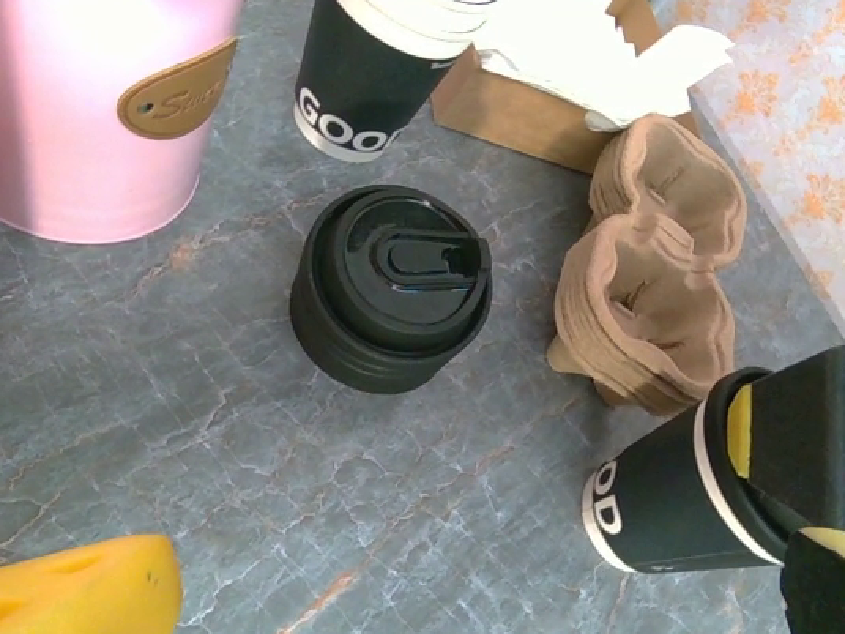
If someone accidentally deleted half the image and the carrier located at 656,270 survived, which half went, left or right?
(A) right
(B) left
B
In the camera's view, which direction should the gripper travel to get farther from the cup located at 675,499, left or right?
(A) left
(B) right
A
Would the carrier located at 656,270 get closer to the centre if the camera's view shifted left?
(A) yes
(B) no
B
